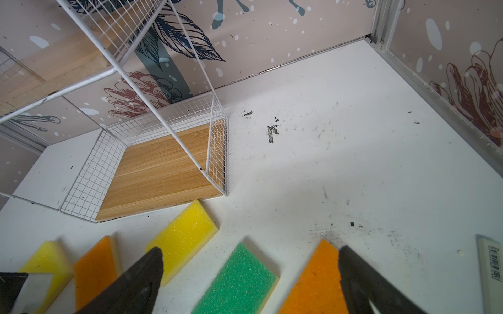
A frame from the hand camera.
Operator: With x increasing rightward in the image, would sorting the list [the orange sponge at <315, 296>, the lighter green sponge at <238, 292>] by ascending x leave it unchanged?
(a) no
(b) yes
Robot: (a) no
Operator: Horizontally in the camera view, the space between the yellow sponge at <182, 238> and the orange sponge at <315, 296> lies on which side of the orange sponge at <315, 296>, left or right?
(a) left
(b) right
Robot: (a) left
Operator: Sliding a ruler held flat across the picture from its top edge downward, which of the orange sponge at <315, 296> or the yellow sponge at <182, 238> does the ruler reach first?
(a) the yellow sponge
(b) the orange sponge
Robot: (a) the yellow sponge
